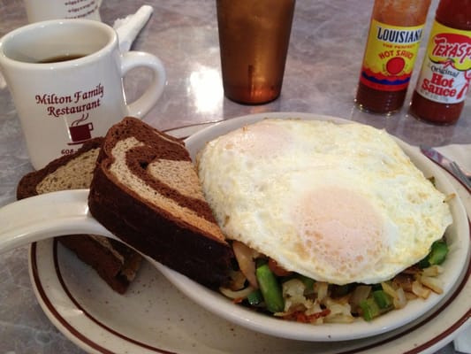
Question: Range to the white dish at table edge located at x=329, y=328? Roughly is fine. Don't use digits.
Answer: fifteen inches

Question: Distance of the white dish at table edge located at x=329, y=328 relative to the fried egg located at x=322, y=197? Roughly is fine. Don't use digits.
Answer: three inches

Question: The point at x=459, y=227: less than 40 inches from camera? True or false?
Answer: true

